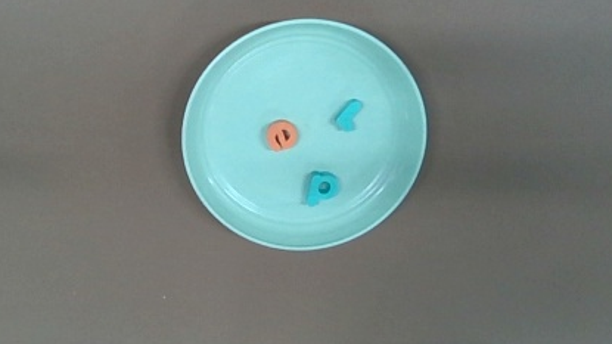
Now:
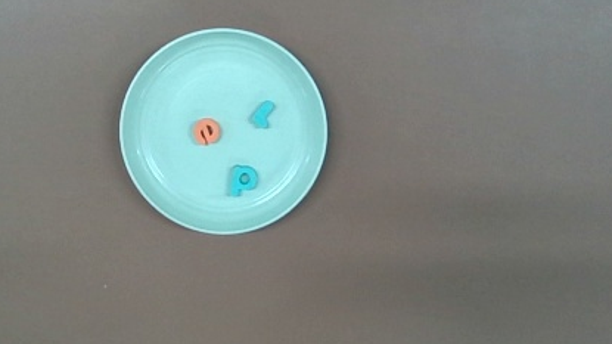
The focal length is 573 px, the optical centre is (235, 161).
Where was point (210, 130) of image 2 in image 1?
[285, 134]
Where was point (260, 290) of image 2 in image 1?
[336, 300]
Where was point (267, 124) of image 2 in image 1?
[353, 126]
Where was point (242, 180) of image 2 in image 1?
[322, 189]
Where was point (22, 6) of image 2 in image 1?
out of view
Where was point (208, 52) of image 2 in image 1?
[286, 43]
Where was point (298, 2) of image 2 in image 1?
out of view
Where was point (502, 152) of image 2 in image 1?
out of view
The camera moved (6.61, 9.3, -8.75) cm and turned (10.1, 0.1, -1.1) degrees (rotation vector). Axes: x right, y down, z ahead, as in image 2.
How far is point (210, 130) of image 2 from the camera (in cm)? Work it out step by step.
In image 1: (285, 134)
Lens distortion: small
With the camera's turn undone = (285, 134) rotated by (-10.1, -0.1, 1.1) degrees = (284, 236)
Parallax in y = 236 - 130 = 106 px
Pixels from centre = 236 - 161 = 75 px
Depth = (focal length × move down - pixels from centre × move ahead) / parallax = (573 × 9.3 - 75 × (-8.75)) / 106 = (5328.9 - (-656.25)) / 106 = 5985.15 / 106 = 56.5 cm
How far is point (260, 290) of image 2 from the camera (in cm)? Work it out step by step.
In image 1: (336, 300)
Lens distortion: small
With the camera's turn undone = (336, 300) rotated by (-10.1, -0.1, 1.1) degrees = (337, 415)
Parallax in y = 415 - 290 = 125 px
Pixels from centre = 415 - 161 = 254 px
Depth = (focal length × move down - pixels from centre × move ahead) / parallax = (573 × 9.3 - 254 × (-8.75)) / 125 = (5328.9 - (-2222.5)) / 125 = 7551.4 / 125 = 60.4 cm
